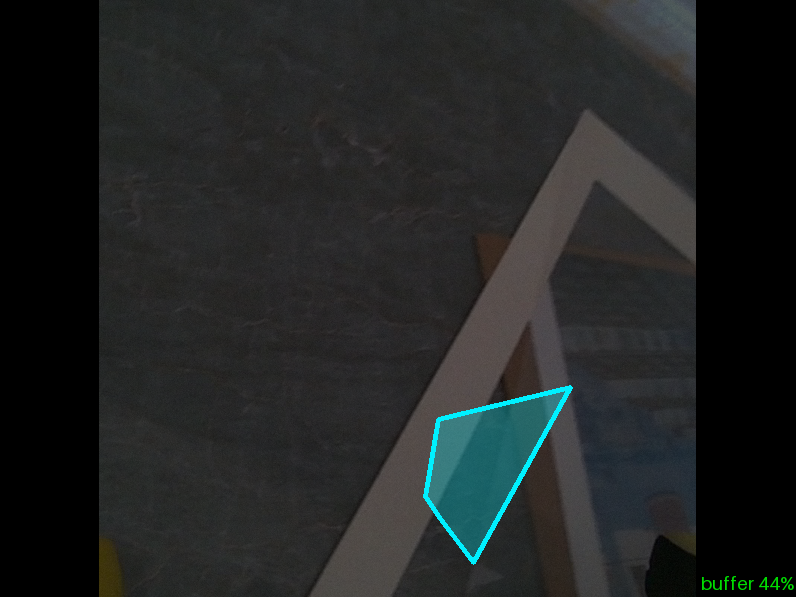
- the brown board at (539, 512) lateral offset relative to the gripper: Right: 6.3 cm.
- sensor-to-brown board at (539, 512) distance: 23.5 cm.
